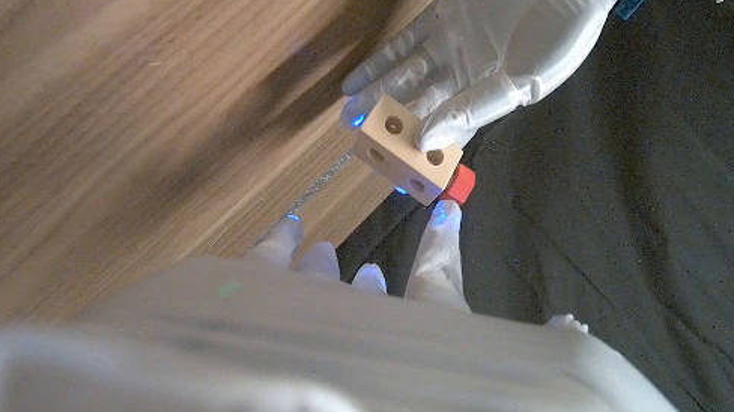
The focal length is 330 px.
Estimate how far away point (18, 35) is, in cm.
12.7
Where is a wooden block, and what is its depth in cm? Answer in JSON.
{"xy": [420, 170], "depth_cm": 22.8}
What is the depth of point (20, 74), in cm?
13.5
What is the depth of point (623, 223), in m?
0.673
